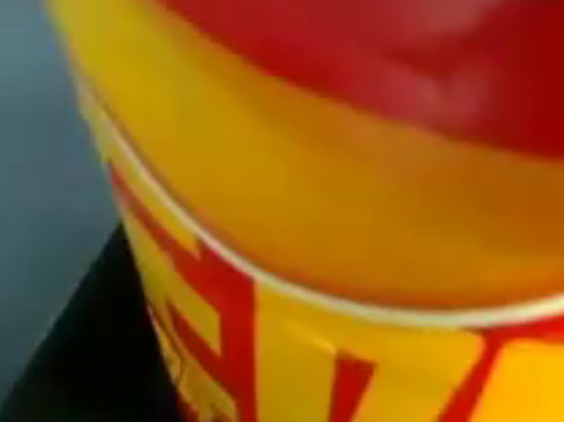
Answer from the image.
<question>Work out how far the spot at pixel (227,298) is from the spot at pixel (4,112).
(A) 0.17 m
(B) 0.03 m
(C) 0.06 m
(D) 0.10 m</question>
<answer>A</answer>
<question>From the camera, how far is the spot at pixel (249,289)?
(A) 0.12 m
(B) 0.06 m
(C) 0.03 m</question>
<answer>B</answer>
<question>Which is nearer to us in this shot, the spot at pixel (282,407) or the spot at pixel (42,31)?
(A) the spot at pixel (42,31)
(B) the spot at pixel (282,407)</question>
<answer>B</answer>
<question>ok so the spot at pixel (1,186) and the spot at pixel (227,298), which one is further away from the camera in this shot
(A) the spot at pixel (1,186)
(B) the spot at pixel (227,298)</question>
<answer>A</answer>
